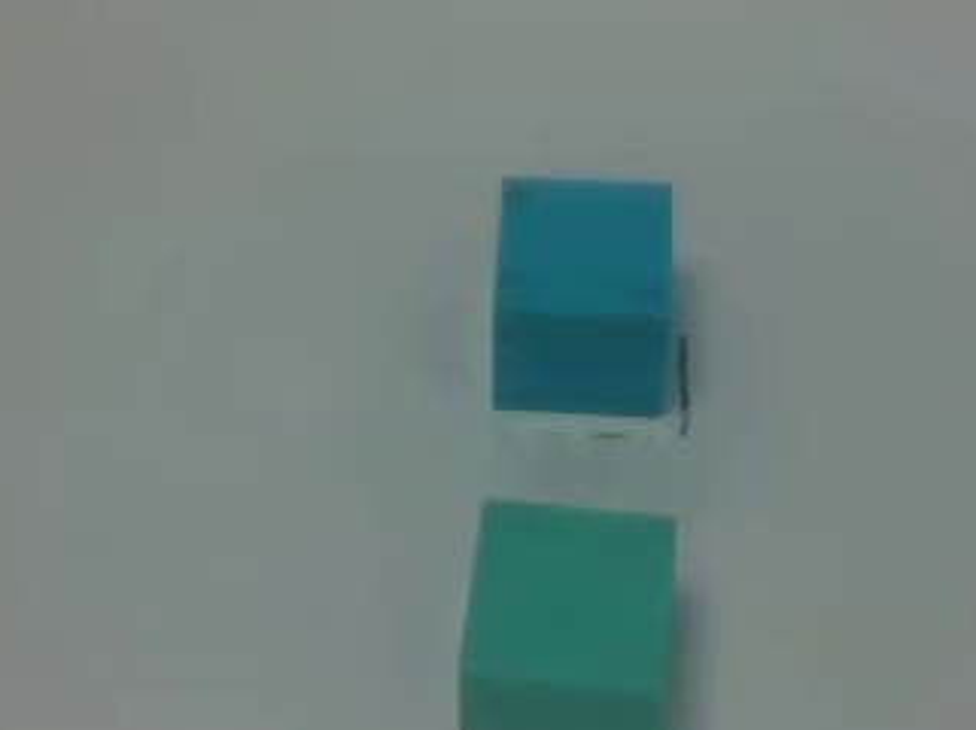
To grasp the sky-blue cube near (582, 287), what opening width is needed?
=> 1.6 in.
Work out how far the teal-green cube near (570, 631) is from the camera's viewpoint.
=> 14.4 in.
